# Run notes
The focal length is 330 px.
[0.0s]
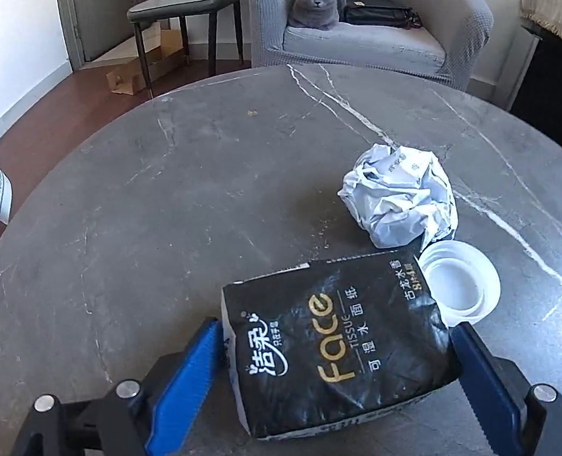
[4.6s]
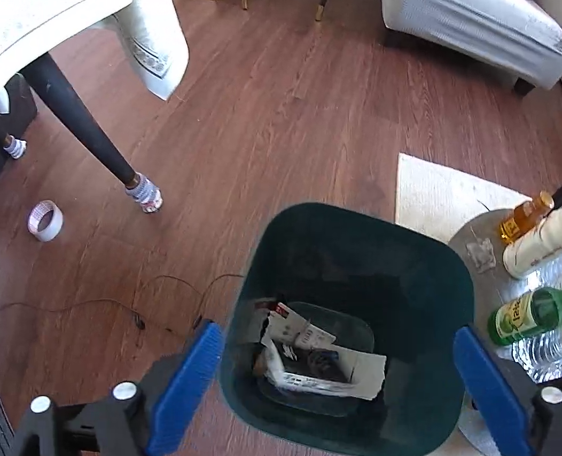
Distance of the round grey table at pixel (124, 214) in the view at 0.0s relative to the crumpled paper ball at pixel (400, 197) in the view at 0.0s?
approx. 0.141 metres
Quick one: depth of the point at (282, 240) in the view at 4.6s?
approx. 0.354 metres
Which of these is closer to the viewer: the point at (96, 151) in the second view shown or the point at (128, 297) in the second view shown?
the point at (96, 151) in the second view shown
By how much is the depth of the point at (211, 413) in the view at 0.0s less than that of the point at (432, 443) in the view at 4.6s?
0.120 metres
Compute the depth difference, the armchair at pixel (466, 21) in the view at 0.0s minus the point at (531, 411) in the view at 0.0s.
approx. 0.610 metres
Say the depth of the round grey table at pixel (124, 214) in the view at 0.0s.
approx. 0.167 metres
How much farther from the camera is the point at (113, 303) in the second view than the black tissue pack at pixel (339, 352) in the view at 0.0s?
0.451 metres
